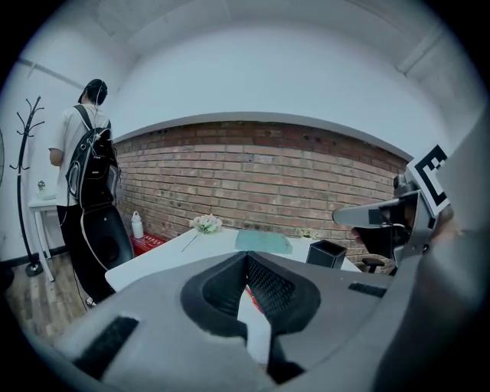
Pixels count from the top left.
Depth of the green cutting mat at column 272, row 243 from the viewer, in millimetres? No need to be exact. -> 485 millimetres
